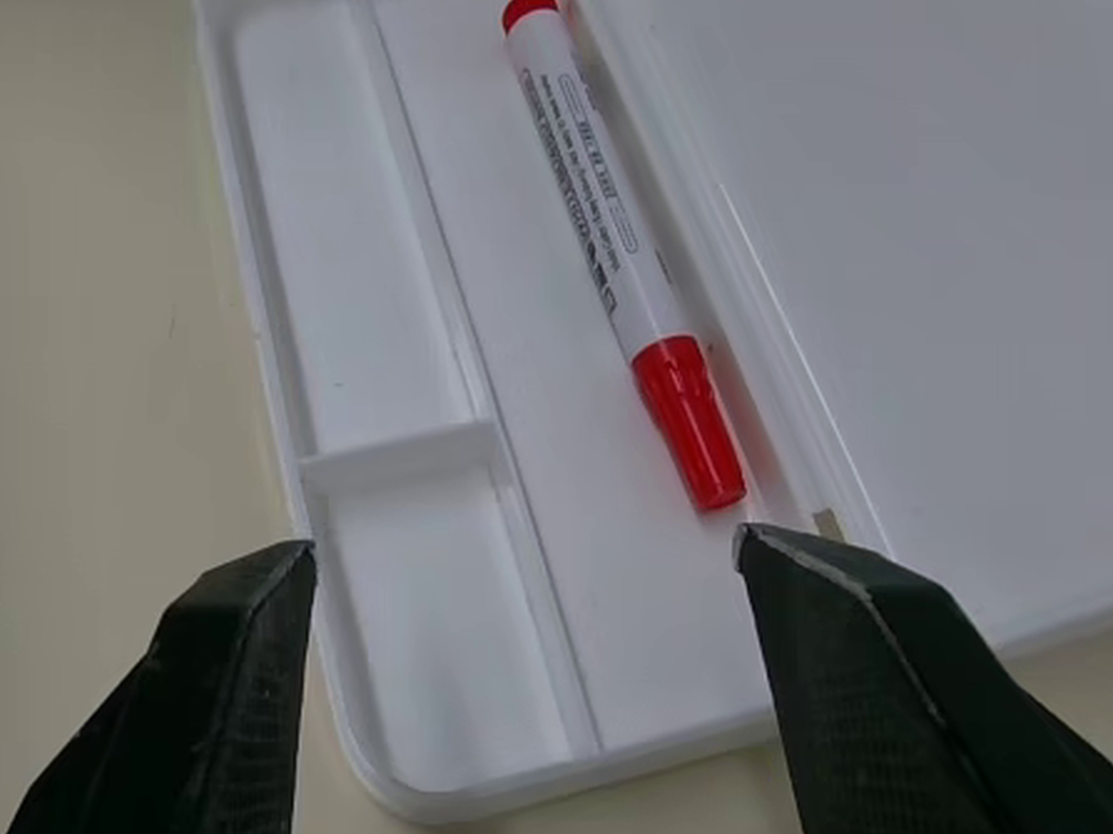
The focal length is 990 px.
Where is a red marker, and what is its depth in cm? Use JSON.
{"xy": [656, 337], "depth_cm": 18.4}
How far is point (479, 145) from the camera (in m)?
0.212
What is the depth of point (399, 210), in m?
0.206
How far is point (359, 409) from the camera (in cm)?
18.8
